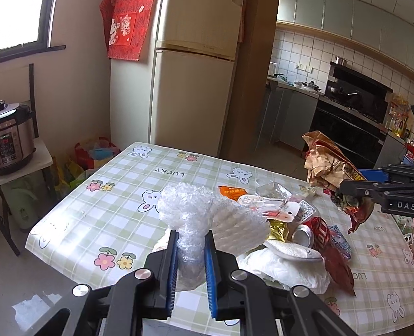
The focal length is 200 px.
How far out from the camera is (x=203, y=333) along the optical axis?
0.246 m

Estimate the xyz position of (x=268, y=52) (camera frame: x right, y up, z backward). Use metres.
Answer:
(0.398, 0.735, -1.105)

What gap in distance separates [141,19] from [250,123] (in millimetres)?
910

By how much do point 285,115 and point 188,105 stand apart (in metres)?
1.736

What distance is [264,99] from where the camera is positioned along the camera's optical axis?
1.595 m

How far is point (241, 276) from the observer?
0.077m

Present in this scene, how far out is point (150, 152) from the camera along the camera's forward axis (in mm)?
729

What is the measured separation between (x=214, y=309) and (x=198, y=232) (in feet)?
0.186

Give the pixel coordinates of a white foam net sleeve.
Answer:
[239,228]

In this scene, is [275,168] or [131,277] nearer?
[131,277]

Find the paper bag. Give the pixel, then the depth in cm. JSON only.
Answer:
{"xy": [328, 169], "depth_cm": 22.2}

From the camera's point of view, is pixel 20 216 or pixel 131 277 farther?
pixel 20 216

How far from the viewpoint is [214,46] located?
2.669 feet

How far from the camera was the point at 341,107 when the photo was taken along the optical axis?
71.82 inches

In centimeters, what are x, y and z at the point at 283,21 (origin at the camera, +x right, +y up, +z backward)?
(104.9, 195.3, -204.6)

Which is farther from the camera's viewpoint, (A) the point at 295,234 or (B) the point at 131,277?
(A) the point at 295,234

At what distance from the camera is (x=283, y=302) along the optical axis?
0.065 metres

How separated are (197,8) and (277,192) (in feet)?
2.533

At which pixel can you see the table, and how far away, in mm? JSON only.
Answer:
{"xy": [121, 201], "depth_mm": 475}

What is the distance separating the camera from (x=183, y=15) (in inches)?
24.54
